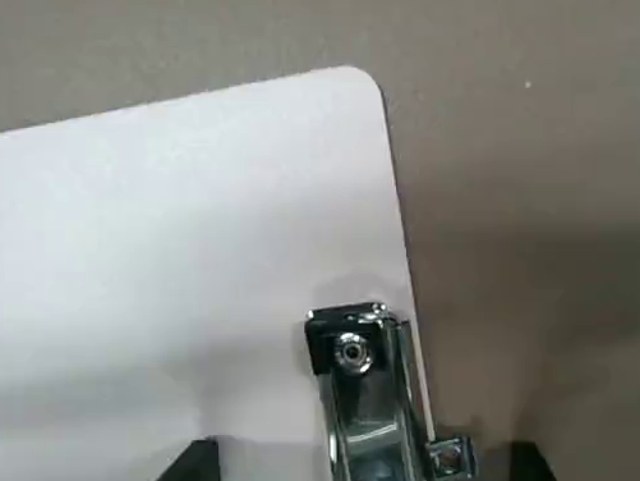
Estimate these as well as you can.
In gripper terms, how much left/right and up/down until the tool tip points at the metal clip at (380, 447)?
right 0.005 metres and up 0.011 metres
